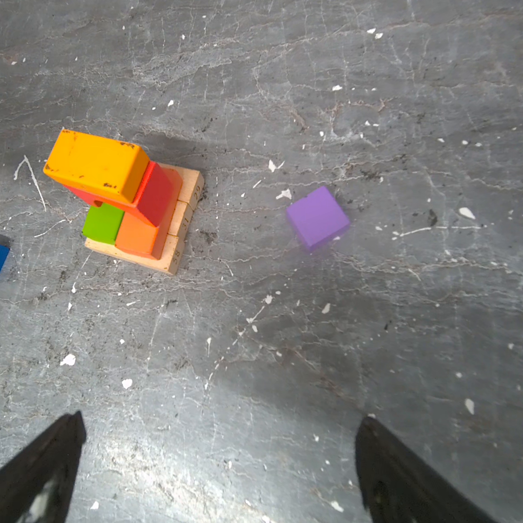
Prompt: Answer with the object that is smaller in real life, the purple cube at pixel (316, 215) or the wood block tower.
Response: purple cube

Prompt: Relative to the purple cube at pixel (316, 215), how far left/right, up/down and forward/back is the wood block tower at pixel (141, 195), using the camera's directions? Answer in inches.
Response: 4.2 left, 0.3 up and 0.6 back

